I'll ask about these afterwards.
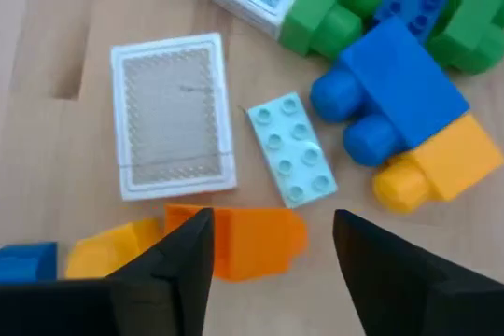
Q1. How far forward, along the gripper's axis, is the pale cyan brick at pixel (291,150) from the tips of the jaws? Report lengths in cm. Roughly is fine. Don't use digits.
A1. Seven centimetres.

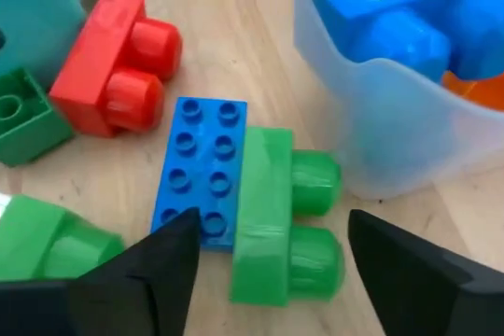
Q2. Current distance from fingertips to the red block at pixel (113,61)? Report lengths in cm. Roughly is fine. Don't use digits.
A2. Nine centimetres.

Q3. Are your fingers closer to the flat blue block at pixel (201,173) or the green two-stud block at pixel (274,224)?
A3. The green two-stud block.

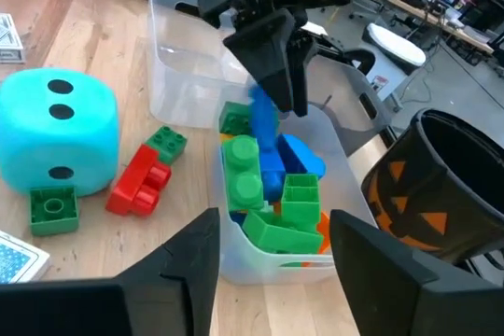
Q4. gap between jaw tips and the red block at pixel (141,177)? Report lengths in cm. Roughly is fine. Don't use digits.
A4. Twenty centimetres.

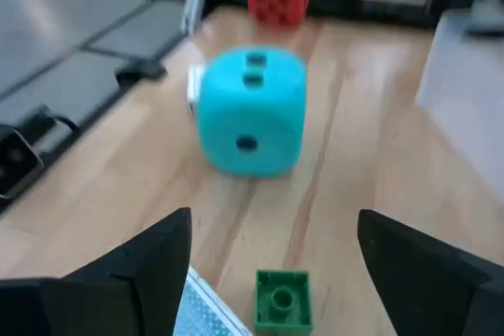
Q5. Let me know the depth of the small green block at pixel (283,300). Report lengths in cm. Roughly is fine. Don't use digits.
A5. Eighteen centimetres.

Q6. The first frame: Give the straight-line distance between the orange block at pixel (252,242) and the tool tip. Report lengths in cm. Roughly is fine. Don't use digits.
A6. Three centimetres.

